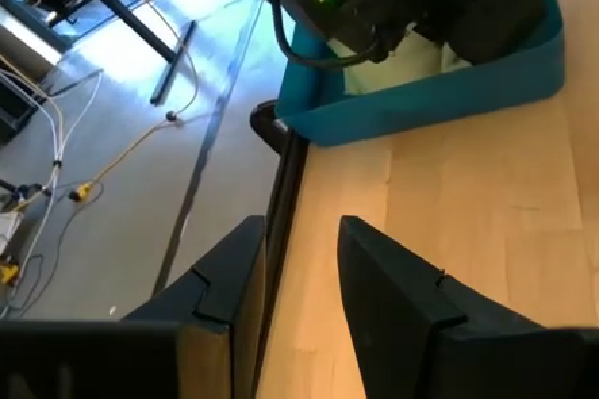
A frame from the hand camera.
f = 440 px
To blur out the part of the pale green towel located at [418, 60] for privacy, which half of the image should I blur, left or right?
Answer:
right
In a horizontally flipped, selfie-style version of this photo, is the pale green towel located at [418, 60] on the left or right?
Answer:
left
